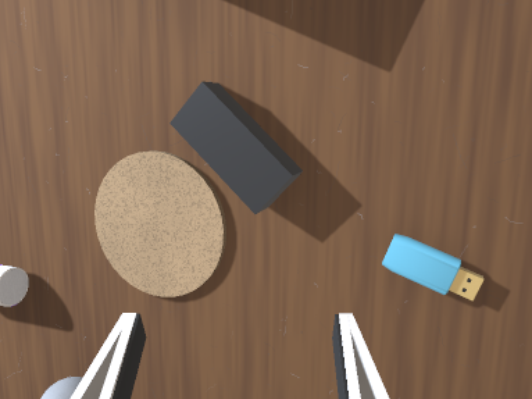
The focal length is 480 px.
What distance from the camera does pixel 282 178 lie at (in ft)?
0.770

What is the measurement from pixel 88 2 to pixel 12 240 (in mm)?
168

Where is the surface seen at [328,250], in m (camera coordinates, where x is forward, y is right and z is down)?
(0.252, 0.033, 0.027)

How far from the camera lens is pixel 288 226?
258 mm

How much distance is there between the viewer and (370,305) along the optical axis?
0.818 ft

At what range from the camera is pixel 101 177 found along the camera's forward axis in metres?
0.296

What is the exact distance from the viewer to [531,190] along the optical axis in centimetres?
21.3

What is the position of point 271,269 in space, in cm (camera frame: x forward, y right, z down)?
(26.6, 0.3, 3.8)

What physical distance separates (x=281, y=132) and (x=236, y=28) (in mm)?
58

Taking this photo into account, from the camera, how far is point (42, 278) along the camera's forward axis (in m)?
0.329

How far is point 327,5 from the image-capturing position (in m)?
0.230

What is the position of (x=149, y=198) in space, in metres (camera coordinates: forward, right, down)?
(0.282, -0.068, -0.001)

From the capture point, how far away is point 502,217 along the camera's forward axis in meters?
0.219

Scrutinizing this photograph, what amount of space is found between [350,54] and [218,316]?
16.3 centimetres

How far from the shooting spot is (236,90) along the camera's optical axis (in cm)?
25.4
